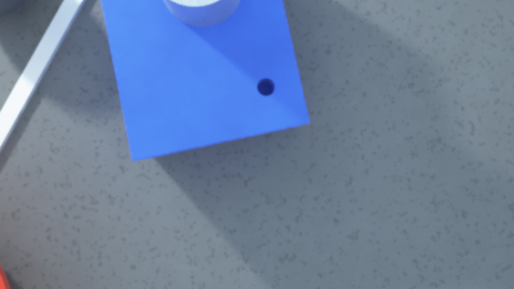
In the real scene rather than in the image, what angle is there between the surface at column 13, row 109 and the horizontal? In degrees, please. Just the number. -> 1
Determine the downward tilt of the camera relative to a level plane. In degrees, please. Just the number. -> 88
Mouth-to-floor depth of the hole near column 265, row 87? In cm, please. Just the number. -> 1.7
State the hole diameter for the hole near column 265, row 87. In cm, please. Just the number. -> 1.2
